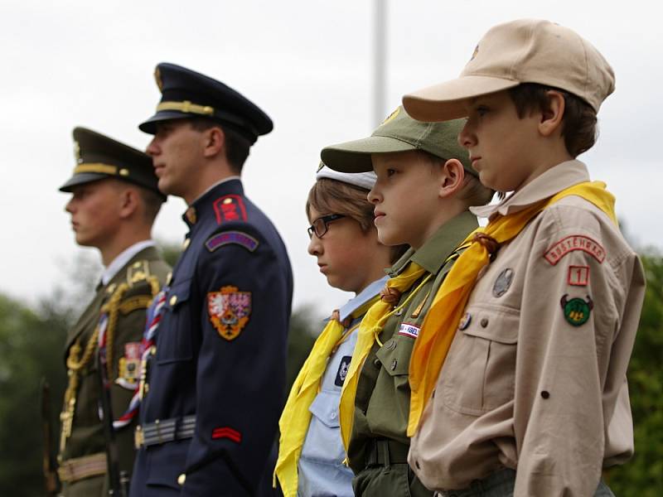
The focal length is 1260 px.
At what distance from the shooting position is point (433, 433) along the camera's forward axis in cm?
296

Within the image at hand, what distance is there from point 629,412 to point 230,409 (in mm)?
2461

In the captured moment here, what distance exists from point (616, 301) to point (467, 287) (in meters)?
0.39

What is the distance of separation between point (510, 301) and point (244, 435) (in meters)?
2.53

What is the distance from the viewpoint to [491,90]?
2.96 metres

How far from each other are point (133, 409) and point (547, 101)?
3.81m

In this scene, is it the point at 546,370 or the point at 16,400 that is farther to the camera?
the point at 16,400

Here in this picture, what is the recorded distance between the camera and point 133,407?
625 cm

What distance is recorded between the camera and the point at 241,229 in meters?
5.45

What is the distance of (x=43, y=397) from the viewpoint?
7152mm

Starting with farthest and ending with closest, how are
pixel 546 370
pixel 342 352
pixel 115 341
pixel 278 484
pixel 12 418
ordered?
pixel 12 418, pixel 115 341, pixel 278 484, pixel 342 352, pixel 546 370

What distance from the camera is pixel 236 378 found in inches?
205

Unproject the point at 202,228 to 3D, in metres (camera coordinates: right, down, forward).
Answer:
(-0.57, -0.09, 5.61)

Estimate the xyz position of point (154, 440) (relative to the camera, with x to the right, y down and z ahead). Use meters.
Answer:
(-0.75, 0.82, 5.35)

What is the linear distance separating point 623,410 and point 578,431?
0.34 meters

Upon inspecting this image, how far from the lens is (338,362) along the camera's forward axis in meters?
4.18

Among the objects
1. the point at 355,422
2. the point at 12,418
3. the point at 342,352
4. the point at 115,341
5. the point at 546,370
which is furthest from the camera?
the point at 12,418

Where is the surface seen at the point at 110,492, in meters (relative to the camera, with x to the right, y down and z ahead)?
(-1.09, 1.21, 6.22)

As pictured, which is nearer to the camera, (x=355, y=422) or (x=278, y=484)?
(x=355, y=422)

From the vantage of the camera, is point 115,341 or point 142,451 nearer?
point 142,451

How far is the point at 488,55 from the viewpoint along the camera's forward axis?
3.08 m

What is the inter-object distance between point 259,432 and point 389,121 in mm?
1838

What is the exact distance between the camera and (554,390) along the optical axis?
2701 millimetres
